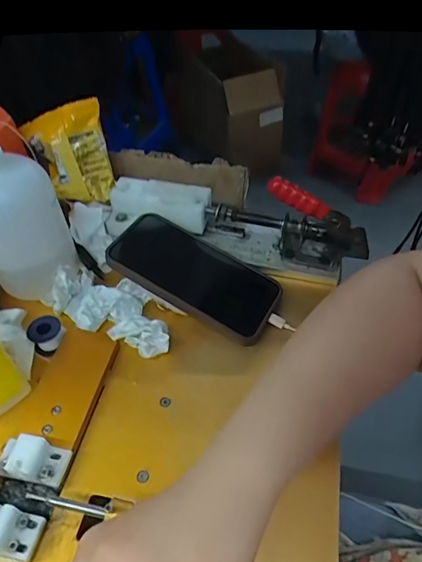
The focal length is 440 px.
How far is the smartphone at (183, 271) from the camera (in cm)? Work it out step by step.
Edge pixels: (119, 235), (268, 319)
True span across the line of sight: about 16.4 cm
Span in pixels = sqrt((268 - 119)^2 + (319 - 235)^2) = 171 px
Depth = focal length * true span / span in pixels = 440 * 16.4 / 171 = 42.2 cm
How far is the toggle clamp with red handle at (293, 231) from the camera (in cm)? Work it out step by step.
Edge pixels: (207, 208), (368, 257)
True span across the line of sight: about 16.6 cm
Span in pixels = sqrt((368 - 207)^2 + (257 - 208)^2) = 168 px
Depth = focal length * true span / span in pixels = 440 * 16.6 / 168 = 43.5 cm
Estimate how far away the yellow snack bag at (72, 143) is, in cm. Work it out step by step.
Edge pixels: (65, 104), (86, 203)
True span across the line of sight: about 11.3 cm
Span in pixels = sqrt((86 - 65)^2 + (203 - 104)^2) = 101 px
Depth = focal length * true span / span in pixels = 440 * 11.3 / 101 = 49.2 cm
